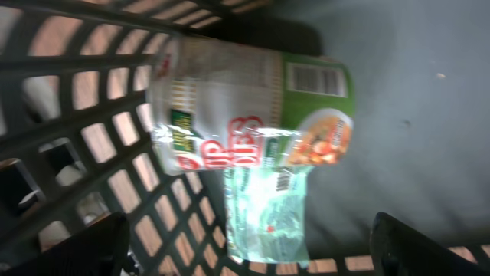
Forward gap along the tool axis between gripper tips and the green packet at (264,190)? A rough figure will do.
around 9 centimetres

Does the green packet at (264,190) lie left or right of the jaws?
right

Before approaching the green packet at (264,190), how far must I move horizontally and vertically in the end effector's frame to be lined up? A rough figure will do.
2 centimetres right / 5 centimetres down

